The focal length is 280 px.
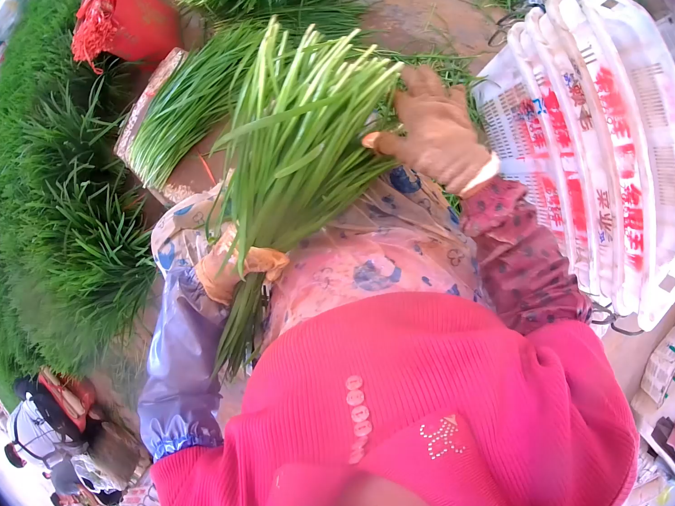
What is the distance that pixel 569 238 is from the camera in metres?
0.46

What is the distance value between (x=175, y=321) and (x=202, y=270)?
73 mm

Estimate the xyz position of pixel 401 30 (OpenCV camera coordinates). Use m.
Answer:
(0.209, -0.738, 0.682)

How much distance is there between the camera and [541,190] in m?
0.54

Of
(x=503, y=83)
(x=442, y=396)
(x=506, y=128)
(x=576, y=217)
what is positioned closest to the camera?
(x=442, y=396)

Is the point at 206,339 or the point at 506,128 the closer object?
the point at 206,339

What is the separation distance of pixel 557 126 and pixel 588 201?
0.543 ft

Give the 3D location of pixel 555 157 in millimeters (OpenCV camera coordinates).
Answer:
(462, -198, 424)

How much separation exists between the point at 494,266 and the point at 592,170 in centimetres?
36.5

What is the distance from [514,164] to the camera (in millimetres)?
631

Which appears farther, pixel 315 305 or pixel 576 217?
pixel 576 217

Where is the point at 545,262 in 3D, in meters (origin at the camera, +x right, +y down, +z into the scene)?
(0.220, 0.012, 0.233)

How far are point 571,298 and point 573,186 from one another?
1.344ft

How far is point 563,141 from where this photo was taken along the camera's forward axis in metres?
0.40

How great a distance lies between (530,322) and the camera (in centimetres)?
22.6

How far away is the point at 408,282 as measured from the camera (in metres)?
0.28

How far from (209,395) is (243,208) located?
234mm

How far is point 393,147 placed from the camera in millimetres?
289

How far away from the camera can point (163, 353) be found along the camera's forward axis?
10.61 inches

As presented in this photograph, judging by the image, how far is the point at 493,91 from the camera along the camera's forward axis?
565 millimetres

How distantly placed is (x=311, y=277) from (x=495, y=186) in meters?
0.22

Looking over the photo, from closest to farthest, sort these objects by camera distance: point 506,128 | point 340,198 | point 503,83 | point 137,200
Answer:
point 340,198 < point 503,83 < point 506,128 < point 137,200

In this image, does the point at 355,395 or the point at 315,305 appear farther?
the point at 315,305
